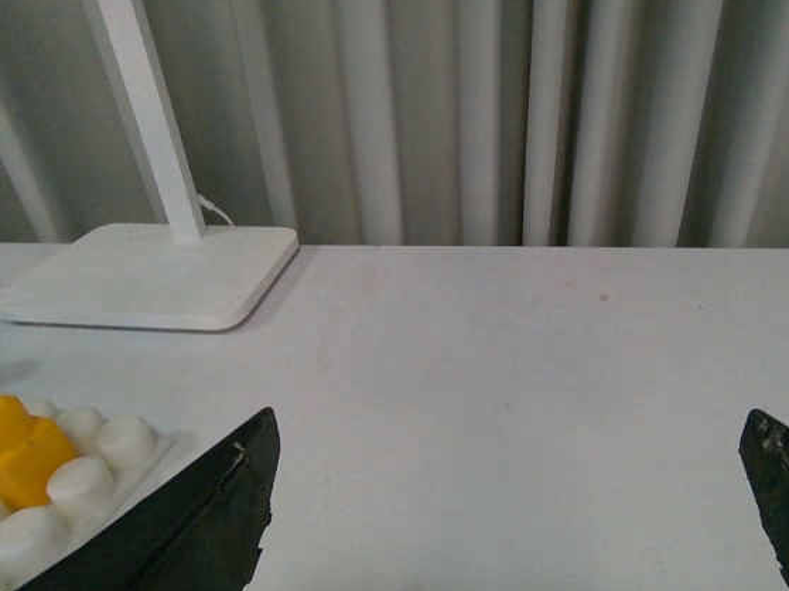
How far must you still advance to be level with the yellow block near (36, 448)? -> Roughly 12.0 centimetres ahead of the tips.
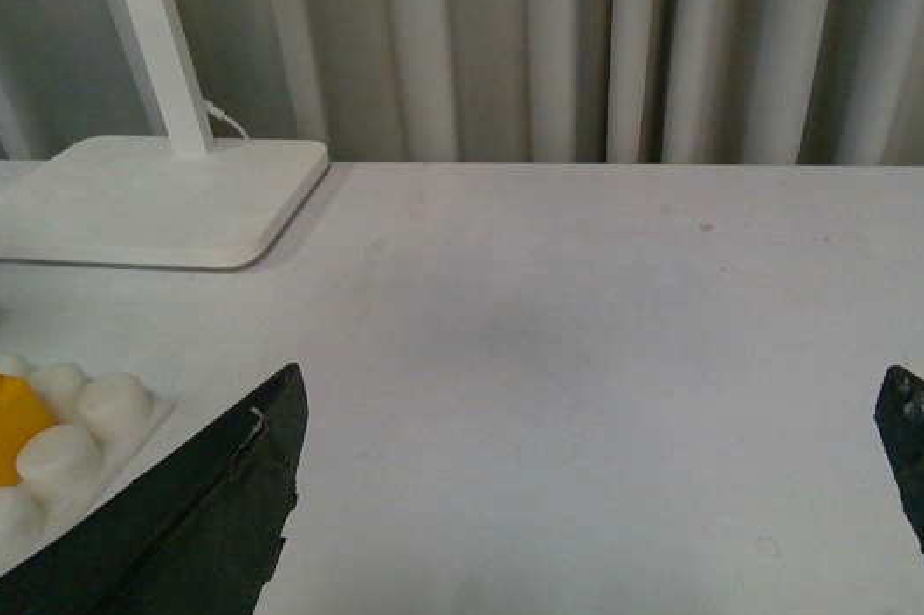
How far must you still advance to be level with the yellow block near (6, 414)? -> Roughly 12.0 centimetres ahead of the tips.
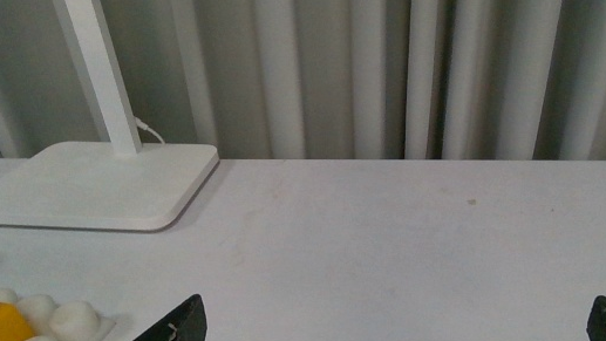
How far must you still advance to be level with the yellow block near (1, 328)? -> Roughly 12.0 centimetres ahead of the tips.
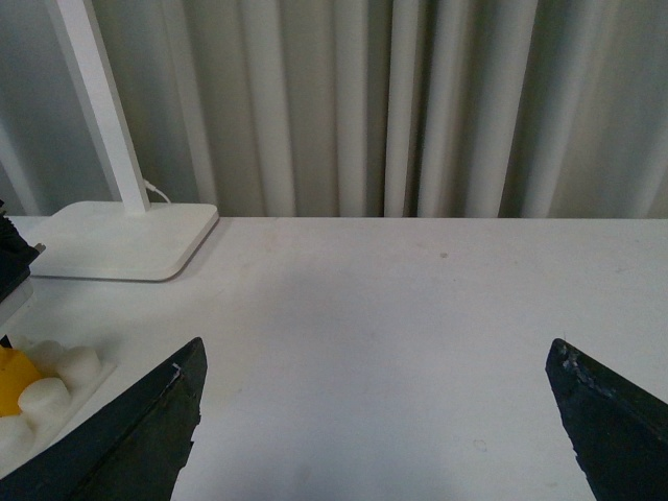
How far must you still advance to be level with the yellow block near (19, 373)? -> Roughly 11.5 centimetres ahead of the tips.
